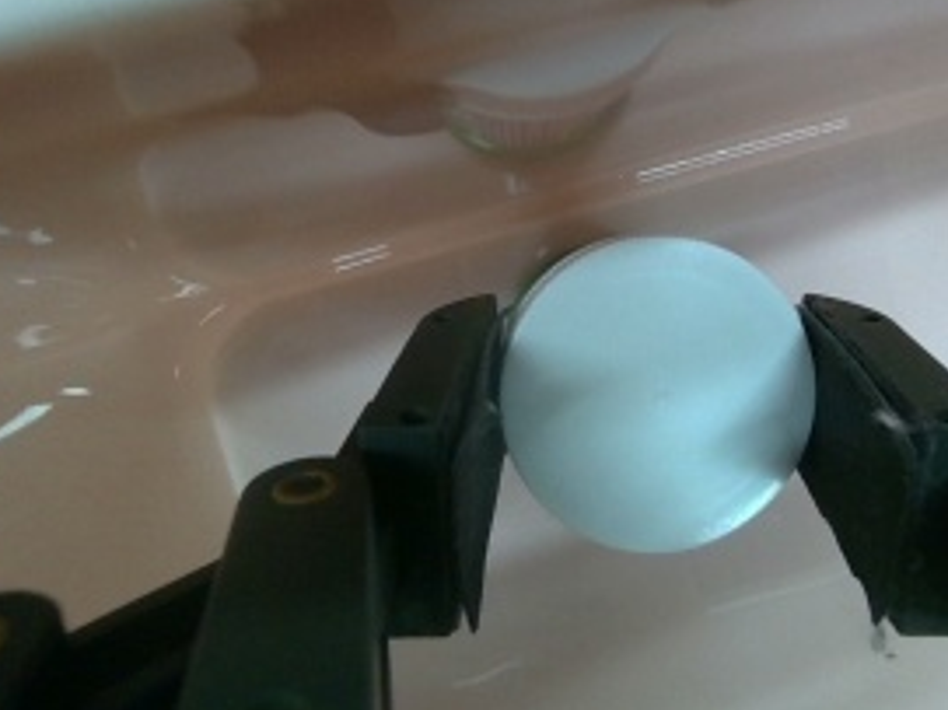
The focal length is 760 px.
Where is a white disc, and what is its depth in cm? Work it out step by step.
Pixel: (655, 379)
Edges: (501, 395), (813, 395)
Apparent size = 813 − 501 = 312 px
Actual size ≈ 3.7 cm
Distance = focal length × actual size / apparent size = 760 × 3.7 / 312 = 9.0 cm
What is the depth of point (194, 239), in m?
0.142
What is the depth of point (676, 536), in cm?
8.7
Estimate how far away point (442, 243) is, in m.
0.146
